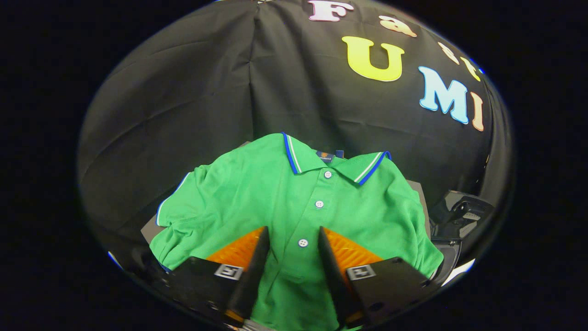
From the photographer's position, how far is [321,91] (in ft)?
1.99

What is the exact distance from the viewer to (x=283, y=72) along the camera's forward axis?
55.5 centimetres

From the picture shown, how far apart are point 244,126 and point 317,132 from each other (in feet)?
1.22

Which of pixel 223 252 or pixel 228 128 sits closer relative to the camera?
pixel 223 252

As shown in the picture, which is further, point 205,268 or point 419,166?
point 419,166

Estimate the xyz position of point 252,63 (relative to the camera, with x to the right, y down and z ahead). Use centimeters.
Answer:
(-21.5, -60.1, 51.8)

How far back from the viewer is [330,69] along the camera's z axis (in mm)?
525

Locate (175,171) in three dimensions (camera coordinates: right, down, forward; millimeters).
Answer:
(-530, -3, 495)

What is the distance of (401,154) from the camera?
650mm

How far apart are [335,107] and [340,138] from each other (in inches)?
7.15

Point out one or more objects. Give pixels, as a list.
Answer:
- lowest button (302, 242)
- green polo shirt (257, 197)

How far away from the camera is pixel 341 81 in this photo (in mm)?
553

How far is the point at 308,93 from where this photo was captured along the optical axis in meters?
0.62

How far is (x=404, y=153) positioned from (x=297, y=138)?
0.59 meters

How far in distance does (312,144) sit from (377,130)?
353 mm

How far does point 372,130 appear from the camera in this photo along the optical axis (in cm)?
64.9

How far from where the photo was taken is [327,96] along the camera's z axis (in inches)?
24.31

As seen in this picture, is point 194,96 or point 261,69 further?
point 261,69
